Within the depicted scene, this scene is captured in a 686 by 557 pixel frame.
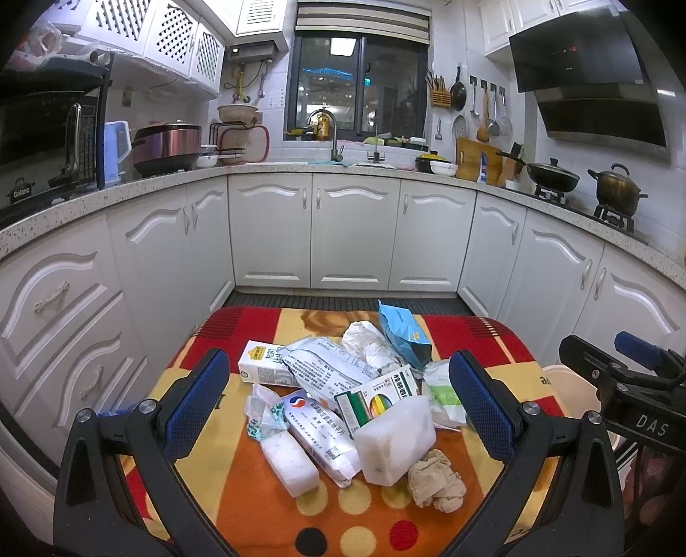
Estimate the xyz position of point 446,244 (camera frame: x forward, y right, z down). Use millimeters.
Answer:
(1455, 626, -209)

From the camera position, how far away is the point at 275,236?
4.588ft

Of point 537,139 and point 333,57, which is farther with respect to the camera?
point 333,57

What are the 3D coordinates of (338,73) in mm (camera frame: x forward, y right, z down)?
(1566, -8, -1585)

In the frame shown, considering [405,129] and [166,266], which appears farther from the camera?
[405,129]

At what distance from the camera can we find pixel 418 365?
0.323m

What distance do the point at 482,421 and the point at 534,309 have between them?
1.099 metres

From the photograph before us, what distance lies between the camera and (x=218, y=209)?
1.171 meters

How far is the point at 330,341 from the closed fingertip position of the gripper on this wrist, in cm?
20.2

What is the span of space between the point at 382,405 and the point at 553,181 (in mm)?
1371

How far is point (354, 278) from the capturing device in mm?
1533

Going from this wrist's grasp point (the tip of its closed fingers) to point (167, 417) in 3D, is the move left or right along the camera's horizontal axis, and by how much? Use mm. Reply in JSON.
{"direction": "left", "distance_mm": 52}

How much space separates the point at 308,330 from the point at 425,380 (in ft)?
0.710

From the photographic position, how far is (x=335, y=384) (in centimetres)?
27.2

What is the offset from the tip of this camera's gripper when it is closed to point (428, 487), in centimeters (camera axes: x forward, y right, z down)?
(3.0, 7.4, 13.8)

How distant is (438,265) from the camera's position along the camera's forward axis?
59.46 inches

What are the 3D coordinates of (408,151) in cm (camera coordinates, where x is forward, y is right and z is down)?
(169.0, 49.7, -92.5)

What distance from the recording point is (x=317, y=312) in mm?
477

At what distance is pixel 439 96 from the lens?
1478 mm

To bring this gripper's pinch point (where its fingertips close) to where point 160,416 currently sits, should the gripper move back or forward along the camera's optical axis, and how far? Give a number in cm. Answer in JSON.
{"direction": "back", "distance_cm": 7.1}

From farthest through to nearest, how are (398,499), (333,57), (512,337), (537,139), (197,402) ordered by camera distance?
(333,57), (537,139), (512,337), (398,499), (197,402)

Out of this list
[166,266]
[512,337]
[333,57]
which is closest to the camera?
[512,337]

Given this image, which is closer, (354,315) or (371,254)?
(354,315)

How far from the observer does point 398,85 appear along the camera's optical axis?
63.56 inches

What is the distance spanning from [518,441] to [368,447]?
6.34 inches

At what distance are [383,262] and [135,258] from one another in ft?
4.061

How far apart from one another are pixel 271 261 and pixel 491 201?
1.255m
